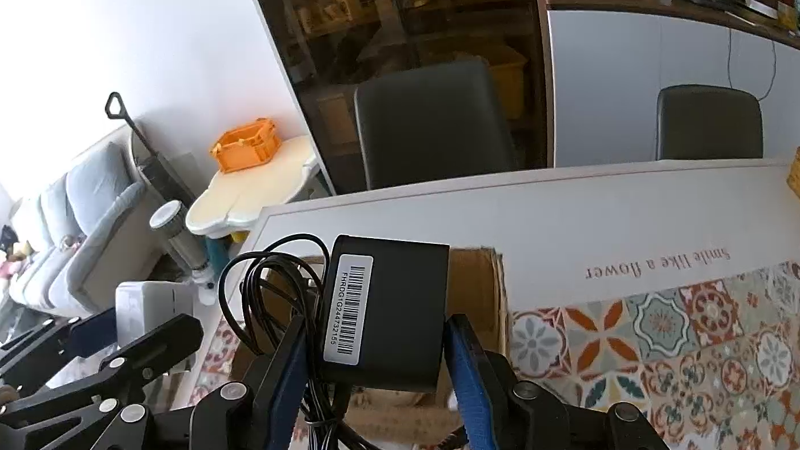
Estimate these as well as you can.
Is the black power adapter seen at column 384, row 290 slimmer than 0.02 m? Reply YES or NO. NO
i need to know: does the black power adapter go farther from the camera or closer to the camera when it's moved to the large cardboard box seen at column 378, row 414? Farther
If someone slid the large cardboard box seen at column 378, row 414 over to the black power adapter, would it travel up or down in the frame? Up
